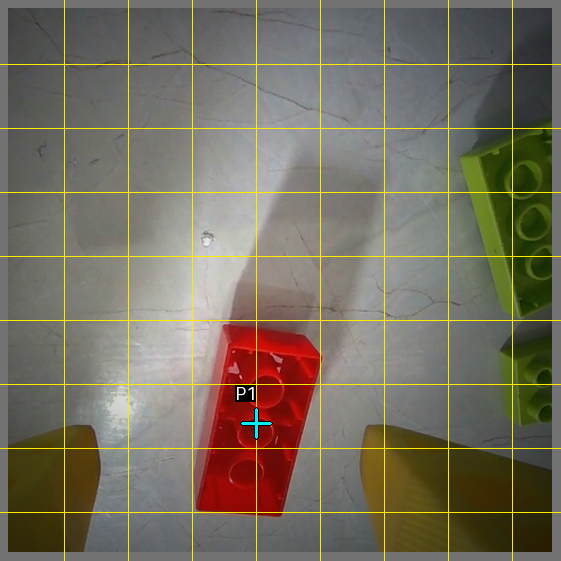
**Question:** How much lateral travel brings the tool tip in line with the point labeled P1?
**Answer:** 1.0 centimetres right

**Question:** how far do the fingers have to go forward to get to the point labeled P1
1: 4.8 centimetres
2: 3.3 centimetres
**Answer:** 1: 4.8 centimetres

